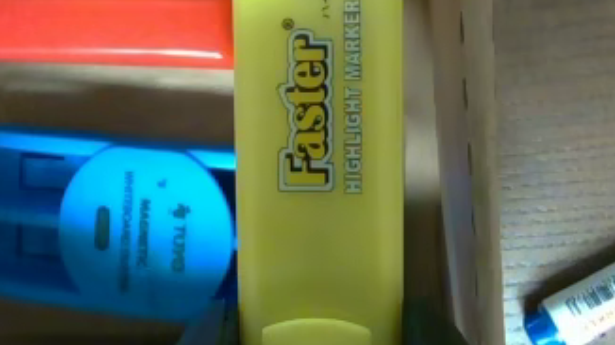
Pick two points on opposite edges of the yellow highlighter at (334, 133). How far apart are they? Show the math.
Real size: about 2.1 cm
Edge pixels: (236, 135), (402, 133)
Size in pixels = sqrt((402 - 236)^2 + (135 - 133)^2) = 166 px
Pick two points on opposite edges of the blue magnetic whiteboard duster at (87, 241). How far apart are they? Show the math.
Real size: about 5.1 cm
Edge pixels: (81, 307), (98, 138)
Size in pixels = sqrt((98 - 81)^2 + (307 - 138)^2) = 170 px
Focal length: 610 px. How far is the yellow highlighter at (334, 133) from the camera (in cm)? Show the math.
Distance from the camera = focal length * real size / size in pixels = 610 * 2.1 / 166 = 7.7 cm
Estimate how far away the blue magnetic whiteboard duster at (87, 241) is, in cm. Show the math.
Distance from the camera = focal length * real size / size in pixels = 610 * 5.1 / 170 = 18.3 cm
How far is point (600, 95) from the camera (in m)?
0.19
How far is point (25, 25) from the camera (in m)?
0.17
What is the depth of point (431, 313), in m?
0.08
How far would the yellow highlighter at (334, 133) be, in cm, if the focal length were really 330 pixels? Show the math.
Distance from the camera = focal length * real size / size in pixels = 330 * 2.1 / 166 = 4.2 cm
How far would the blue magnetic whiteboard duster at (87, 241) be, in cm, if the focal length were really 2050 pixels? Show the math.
Distance from the camera = focal length * real size / size in pixels = 2050 * 5.1 / 170 = 61.5 cm
